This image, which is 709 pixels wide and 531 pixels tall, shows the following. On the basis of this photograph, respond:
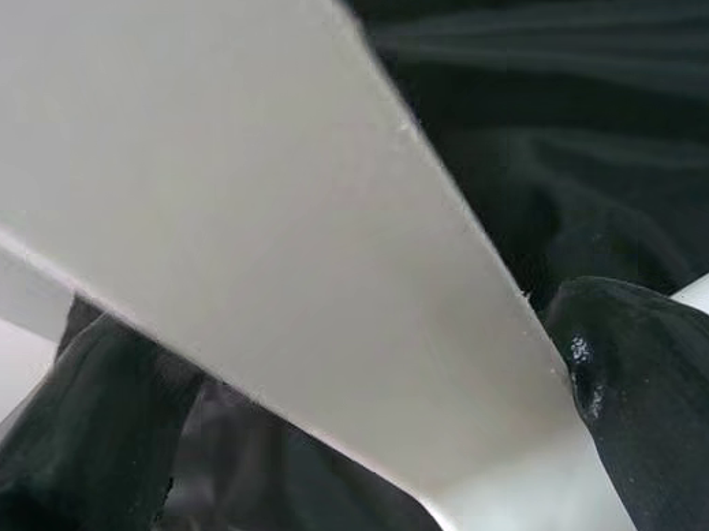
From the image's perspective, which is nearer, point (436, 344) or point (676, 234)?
point (436, 344)

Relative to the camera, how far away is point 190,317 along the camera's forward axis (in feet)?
0.210

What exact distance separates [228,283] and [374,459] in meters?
0.044

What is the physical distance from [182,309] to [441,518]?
7.2 centimetres

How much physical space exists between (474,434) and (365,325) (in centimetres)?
3.6

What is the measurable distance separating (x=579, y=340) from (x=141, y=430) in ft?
0.205

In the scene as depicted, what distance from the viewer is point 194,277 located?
0.061 m

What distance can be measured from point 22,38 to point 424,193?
43 mm

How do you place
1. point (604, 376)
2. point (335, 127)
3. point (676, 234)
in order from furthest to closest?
point (676, 234) > point (604, 376) > point (335, 127)

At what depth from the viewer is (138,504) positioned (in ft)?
0.215

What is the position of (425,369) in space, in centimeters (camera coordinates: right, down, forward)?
(1.0, 1.4, 7.8)

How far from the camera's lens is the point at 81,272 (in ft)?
0.196

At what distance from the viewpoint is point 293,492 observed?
0.254 metres

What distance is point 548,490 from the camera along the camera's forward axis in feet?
0.332

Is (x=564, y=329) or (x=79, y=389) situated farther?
(x=564, y=329)

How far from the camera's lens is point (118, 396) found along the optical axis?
6.3cm

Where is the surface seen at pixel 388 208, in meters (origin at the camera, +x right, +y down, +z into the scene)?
(0.004, -0.006, 0.061)

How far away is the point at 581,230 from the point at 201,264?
207mm

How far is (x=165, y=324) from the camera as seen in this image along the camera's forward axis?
6.4 cm

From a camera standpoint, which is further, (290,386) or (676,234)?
(676,234)

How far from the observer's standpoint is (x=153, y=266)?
6.0 centimetres

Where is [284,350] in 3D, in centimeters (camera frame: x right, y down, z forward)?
(-0.9, 1.0, 6.8)

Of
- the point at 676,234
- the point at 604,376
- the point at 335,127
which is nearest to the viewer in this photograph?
the point at 335,127
